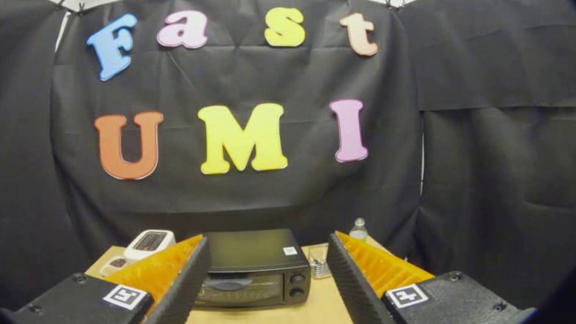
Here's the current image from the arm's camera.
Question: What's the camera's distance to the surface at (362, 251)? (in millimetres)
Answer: That's 122 millimetres.

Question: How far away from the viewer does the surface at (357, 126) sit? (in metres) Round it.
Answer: It's about 1.05 metres away.

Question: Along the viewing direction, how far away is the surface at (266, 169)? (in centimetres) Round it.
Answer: The surface at (266, 169) sits about 99 centimetres away.

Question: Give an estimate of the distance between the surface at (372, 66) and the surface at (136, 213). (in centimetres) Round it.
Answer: 136 centimetres or so.

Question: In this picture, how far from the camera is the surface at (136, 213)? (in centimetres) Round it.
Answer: Around 84 centimetres.

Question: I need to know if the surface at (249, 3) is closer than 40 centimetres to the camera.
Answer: no

